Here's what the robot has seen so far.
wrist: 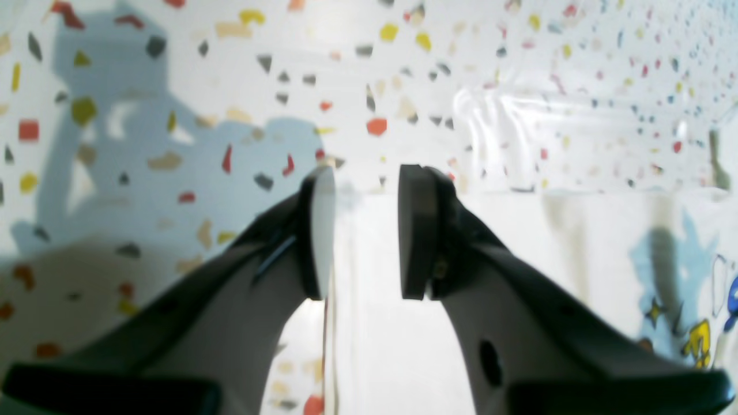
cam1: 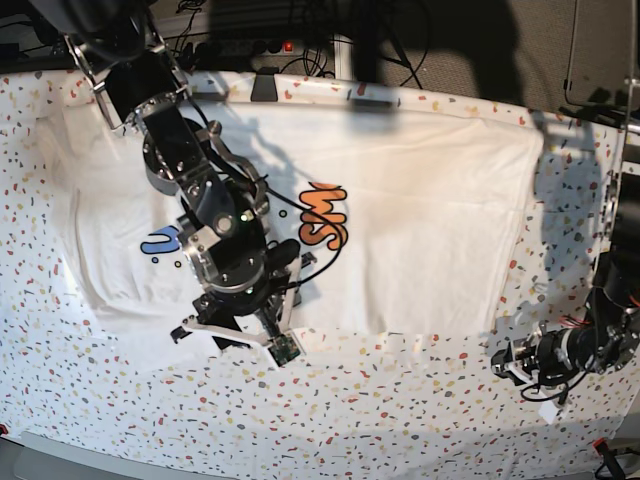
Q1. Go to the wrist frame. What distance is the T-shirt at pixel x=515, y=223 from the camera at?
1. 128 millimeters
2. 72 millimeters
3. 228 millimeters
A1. 3.

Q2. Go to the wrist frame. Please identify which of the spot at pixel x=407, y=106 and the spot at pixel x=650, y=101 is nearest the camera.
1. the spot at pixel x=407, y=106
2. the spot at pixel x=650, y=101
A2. 1.

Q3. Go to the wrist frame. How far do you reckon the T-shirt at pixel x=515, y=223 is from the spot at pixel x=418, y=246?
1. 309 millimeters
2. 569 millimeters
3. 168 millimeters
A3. 3.

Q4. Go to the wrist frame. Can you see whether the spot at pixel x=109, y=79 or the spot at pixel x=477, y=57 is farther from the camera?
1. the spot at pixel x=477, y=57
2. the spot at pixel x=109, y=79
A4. 1.

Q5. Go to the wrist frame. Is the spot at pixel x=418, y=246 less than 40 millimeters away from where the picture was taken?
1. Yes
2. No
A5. 2.

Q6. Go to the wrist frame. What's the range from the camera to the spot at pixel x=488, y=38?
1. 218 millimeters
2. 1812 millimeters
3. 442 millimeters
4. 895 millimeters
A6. 1.

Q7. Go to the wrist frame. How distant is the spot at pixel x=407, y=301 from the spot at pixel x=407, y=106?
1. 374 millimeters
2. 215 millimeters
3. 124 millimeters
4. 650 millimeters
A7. 3.

